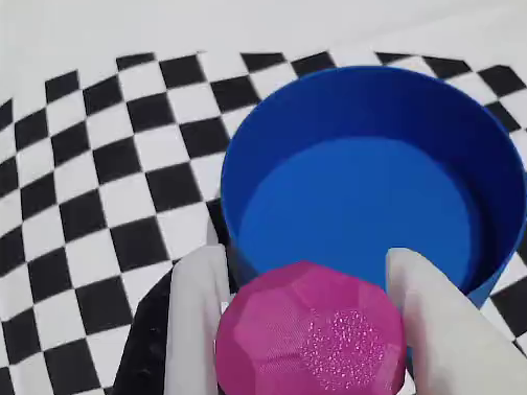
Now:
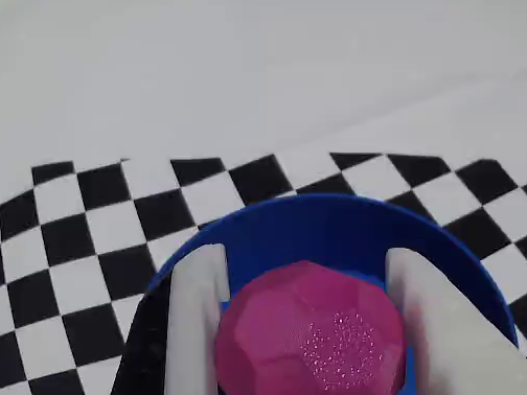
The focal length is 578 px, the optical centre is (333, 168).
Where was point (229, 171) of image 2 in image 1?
[291, 62]
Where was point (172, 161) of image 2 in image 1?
[241, 54]
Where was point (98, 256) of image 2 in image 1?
[180, 126]
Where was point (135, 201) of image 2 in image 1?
[211, 83]
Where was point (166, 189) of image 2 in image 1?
[238, 75]
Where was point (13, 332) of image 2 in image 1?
[96, 189]
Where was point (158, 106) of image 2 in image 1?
[227, 12]
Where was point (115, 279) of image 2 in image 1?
[193, 143]
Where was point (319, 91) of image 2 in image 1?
[365, 5]
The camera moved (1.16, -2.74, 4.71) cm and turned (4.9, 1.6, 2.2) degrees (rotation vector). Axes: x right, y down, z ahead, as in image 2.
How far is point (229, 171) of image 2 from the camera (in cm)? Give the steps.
Match in image 1: (291, 62)
Lens distortion: small
Corrected for the turn = (291, 62) rotated by (-4.9, -1.6, -2.2) degrees = (272, 114)
Shift in y = 114 - 171 = -57 px
Pixels from centre = 114 - 168 = -54 px
Depth = (focal length × move down - pixels from centre × move ahead) / shift = (578 × (-2.74) - (-54) × 4.71) / (-57) = (-1583.72 - (-254.34)) / (-57) = -1329.38 / (-57) = 23.3 cm
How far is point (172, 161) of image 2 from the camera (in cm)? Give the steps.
Match in image 1: (241, 54)
Lens distortion: too large to triangulate
Depth ≈ 22.7 cm
